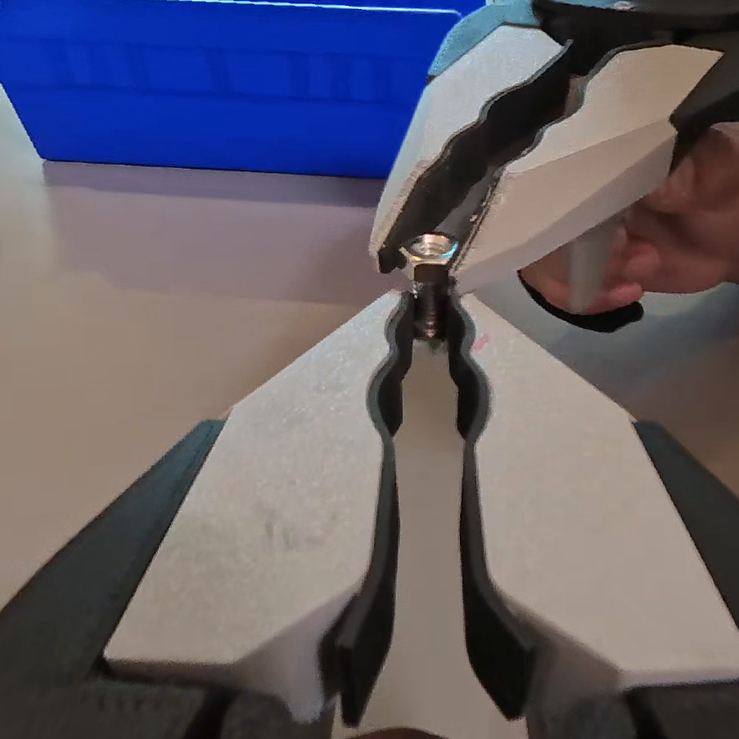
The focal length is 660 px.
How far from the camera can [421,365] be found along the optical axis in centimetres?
29.0

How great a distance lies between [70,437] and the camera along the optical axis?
0.269 m

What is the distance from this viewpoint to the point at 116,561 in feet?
0.256

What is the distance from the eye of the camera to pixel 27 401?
28.5 centimetres

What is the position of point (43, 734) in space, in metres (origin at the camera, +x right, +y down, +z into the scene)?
(-0.028, 0.032, 0.063)

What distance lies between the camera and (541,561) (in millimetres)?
73

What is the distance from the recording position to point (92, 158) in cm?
44.0

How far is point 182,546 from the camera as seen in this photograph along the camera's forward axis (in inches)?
3.11

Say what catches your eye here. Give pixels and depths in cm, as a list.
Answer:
- small steel bolt [428,322]: 13.7 cm
- hex nut [430,250]: 13.9 cm
- blue bin [209,74]: 37.9 cm

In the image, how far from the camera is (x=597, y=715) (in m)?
0.058

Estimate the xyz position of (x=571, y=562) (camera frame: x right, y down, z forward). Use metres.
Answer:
(0.023, 0.022, 0.072)
